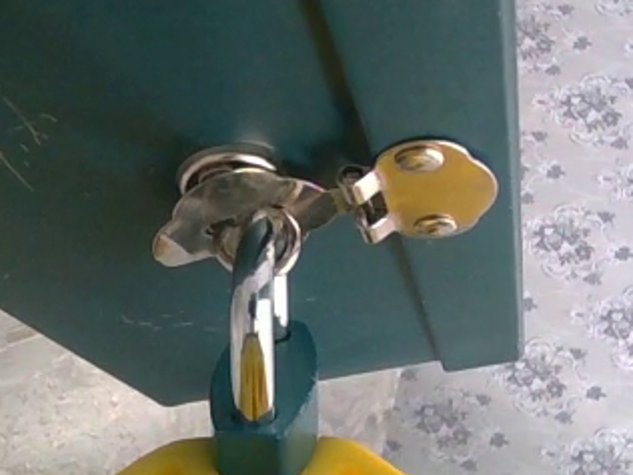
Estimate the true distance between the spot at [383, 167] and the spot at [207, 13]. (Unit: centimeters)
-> 2.6 cm.
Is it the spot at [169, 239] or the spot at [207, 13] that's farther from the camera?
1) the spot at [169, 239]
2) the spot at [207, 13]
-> 1
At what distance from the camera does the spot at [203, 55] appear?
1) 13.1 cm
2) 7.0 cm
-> 2
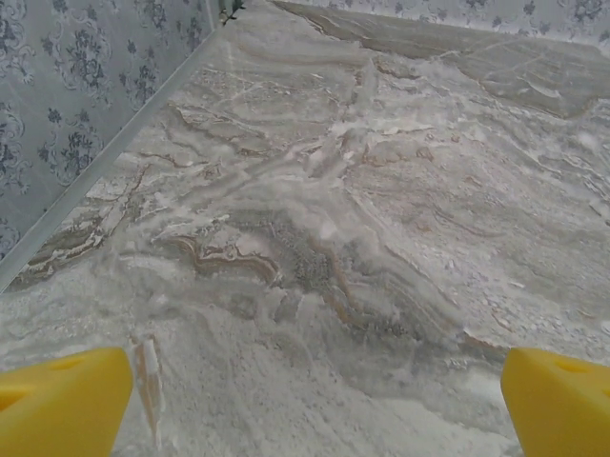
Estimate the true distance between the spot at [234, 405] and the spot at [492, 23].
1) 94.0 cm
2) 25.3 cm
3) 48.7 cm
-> 3
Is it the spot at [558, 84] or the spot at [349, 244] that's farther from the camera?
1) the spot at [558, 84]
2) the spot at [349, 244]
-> 1
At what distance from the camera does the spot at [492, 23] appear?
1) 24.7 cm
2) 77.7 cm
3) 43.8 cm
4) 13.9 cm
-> 3
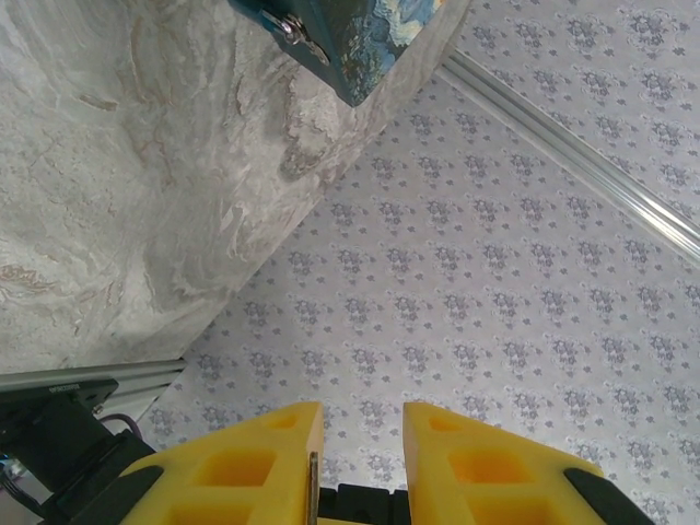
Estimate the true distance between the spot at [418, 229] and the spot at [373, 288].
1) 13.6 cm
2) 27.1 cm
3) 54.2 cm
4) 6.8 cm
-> 1
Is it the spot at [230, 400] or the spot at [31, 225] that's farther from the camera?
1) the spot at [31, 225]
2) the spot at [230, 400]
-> 2
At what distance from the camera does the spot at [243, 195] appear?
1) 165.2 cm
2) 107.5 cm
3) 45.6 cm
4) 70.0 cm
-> 3
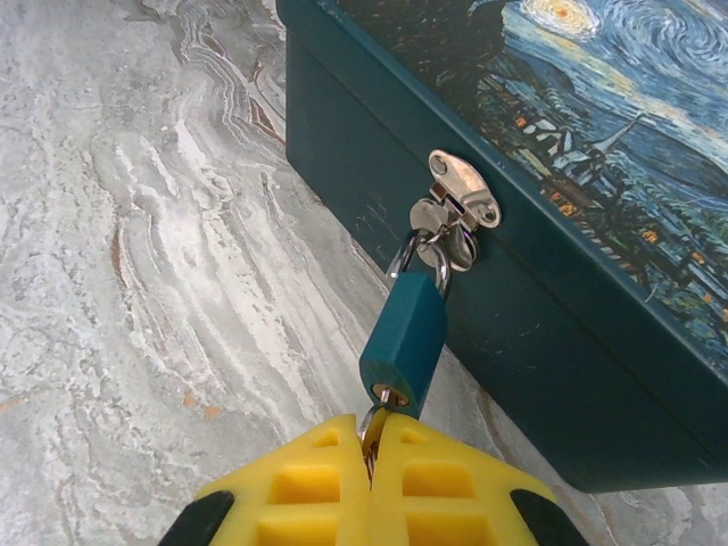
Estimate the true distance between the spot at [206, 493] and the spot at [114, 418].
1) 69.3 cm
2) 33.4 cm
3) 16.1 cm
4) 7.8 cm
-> 4
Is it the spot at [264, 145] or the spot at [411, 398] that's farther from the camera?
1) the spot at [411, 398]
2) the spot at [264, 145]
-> 2
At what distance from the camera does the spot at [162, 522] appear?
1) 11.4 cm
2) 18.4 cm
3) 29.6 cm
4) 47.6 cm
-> 1
